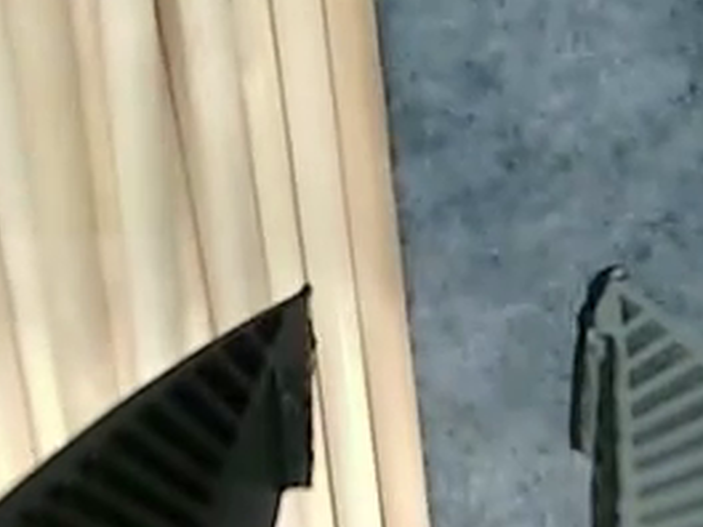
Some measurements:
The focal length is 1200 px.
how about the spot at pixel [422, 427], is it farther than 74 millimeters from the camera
yep
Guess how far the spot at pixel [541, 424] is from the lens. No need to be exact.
144 millimeters
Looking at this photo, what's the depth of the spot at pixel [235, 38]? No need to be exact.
123 millimeters
